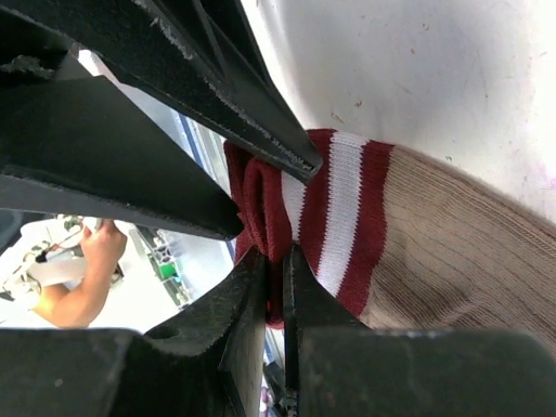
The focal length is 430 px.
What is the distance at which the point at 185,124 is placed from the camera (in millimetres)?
307

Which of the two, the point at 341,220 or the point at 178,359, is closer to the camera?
the point at 178,359

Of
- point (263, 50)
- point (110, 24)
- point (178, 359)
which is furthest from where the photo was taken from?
point (263, 50)

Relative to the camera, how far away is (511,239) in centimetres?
9.8

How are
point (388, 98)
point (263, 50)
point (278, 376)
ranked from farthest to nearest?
1. point (278, 376)
2. point (263, 50)
3. point (388, 98)

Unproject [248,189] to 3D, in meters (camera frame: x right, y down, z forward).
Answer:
(-0.009, -0.006, 0.131)

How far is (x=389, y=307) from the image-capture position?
0.480ft

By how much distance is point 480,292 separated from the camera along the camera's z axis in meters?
0.11

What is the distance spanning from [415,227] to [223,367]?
0.07m

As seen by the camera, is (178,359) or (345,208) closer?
(178,359)

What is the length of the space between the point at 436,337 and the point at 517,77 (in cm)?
7.0

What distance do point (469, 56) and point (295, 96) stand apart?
0.08 meters

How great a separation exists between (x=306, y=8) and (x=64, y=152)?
8.6cm

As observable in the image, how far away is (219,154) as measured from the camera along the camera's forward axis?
27.6cm

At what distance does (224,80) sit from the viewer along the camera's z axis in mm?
98

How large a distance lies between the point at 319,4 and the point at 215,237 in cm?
7.9

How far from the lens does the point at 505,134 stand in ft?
0.29

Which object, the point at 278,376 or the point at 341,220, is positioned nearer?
the point at 341,220

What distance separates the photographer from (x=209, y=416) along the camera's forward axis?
63 mm

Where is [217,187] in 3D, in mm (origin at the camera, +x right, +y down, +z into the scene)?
(-20, -7, 142)

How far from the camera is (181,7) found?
9.7 centimetres

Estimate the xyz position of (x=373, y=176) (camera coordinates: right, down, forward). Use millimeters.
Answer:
(28, -10, 126)

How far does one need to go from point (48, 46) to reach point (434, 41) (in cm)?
10.3
